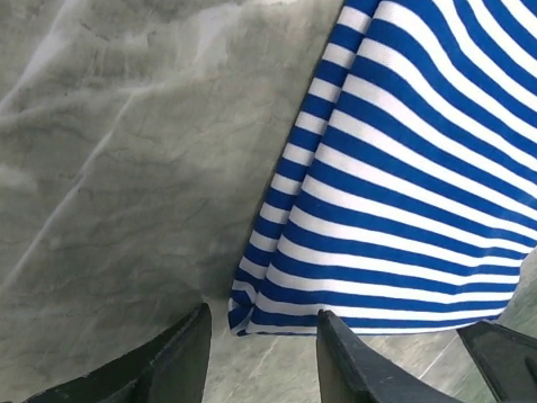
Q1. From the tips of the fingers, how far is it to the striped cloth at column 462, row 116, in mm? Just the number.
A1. 98

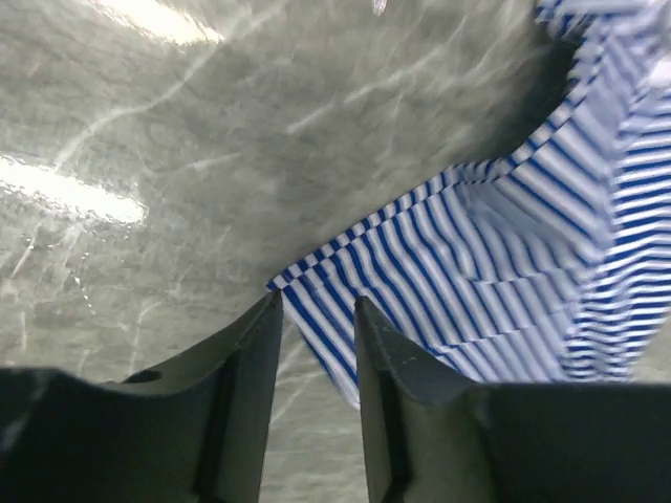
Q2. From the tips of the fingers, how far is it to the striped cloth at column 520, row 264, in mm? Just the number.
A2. 131

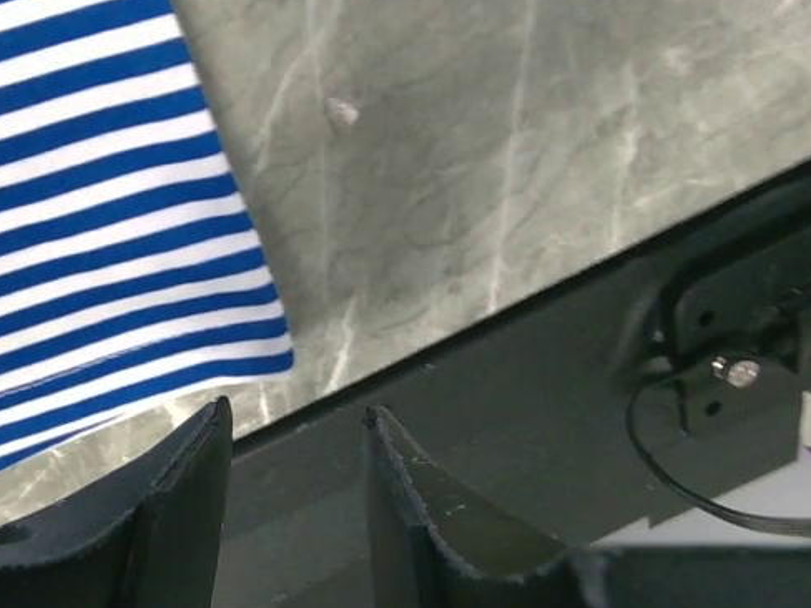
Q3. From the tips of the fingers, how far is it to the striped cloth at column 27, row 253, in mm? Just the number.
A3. 75

